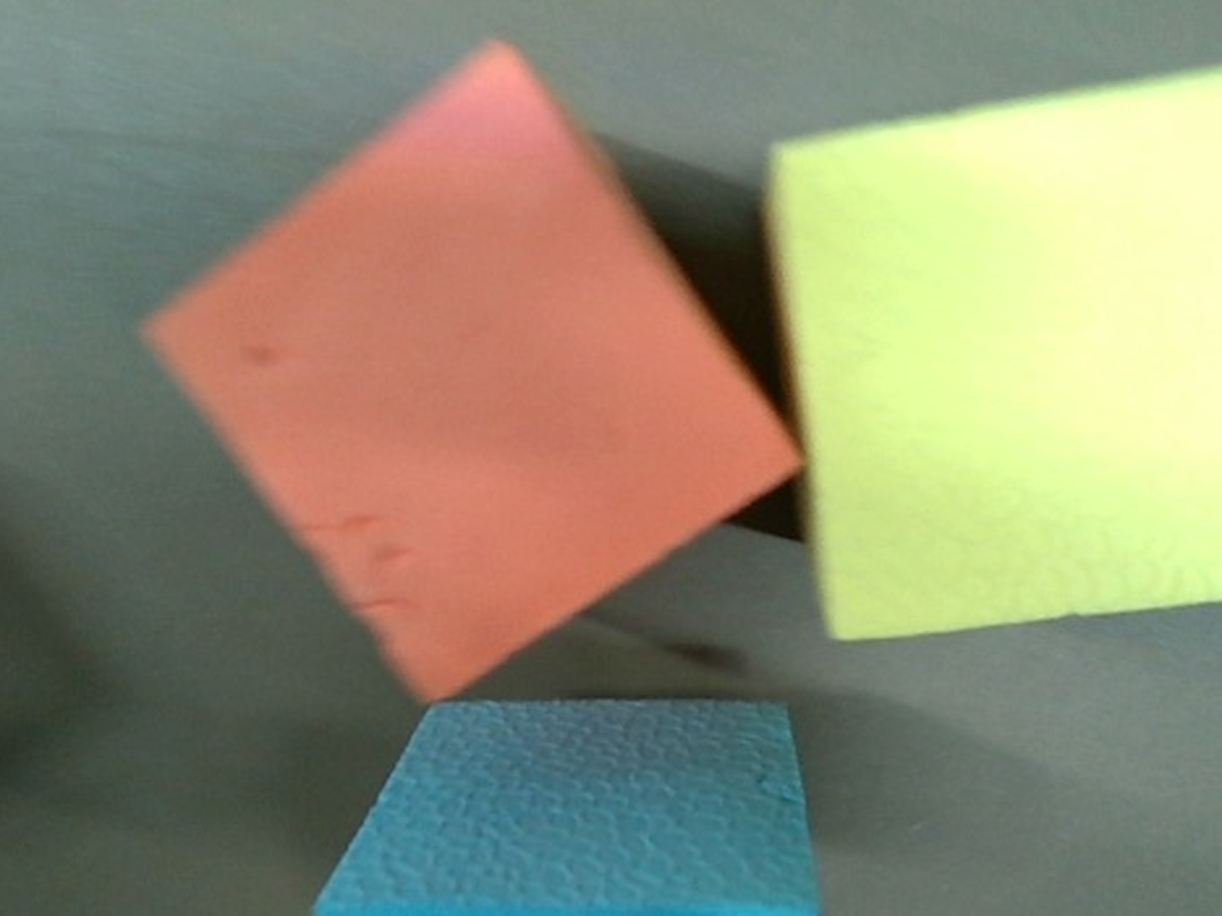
Operator: The orange block at 461,367: how wide?
Robot: 2.3 inches
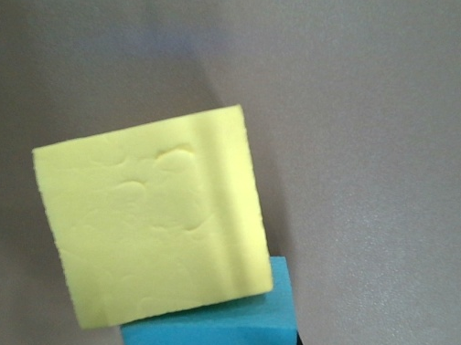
Operator: The yellow block: how wide?
Robot: 2.4 inches
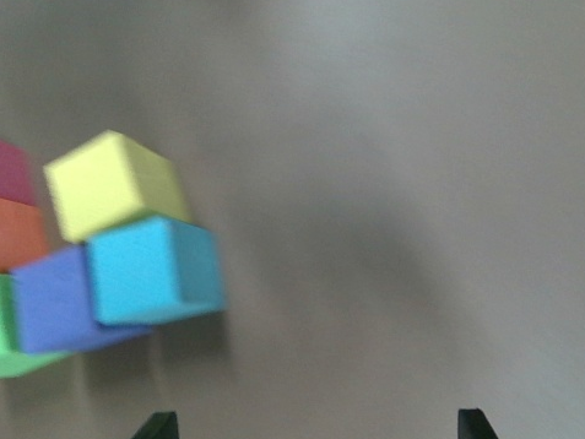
Operator: The cube at 112,183: how wide?
Robot: 3.4 inches
